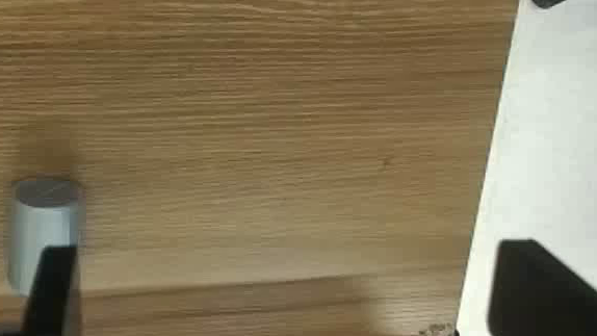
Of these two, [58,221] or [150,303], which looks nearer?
[58,221]

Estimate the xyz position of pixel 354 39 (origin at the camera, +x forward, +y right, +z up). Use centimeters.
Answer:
(45.9, 3.0, 7.5)

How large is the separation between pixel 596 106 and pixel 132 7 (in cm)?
113.3

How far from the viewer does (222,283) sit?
50.7 centimetres

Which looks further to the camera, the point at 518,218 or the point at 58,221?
the point at 518,218

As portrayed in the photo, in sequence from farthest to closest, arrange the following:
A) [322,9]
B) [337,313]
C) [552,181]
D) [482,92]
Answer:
1. [552,181]
2. [337,313]
3. [482,92]
4. [322,9]

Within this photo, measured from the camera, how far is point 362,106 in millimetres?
479

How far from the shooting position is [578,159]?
1429mm

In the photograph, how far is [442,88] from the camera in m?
0.487

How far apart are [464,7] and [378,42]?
0.052 m

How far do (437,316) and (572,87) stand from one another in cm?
90.4

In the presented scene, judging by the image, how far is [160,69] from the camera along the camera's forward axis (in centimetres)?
43.5

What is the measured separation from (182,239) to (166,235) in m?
0.011

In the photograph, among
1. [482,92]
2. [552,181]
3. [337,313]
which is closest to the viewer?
[482,92]

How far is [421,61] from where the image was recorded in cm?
47.7

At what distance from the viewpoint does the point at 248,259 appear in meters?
0.504

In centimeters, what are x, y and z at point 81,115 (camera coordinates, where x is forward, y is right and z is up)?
(43.5, -12.7, 3.1)

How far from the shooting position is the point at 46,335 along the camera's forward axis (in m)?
0.116

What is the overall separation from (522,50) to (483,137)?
0.853 metres

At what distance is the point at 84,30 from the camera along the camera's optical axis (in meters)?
0.415

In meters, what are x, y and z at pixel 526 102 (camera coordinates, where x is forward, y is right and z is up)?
(1.354, 0.366, 0.107)

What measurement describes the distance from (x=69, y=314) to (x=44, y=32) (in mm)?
317
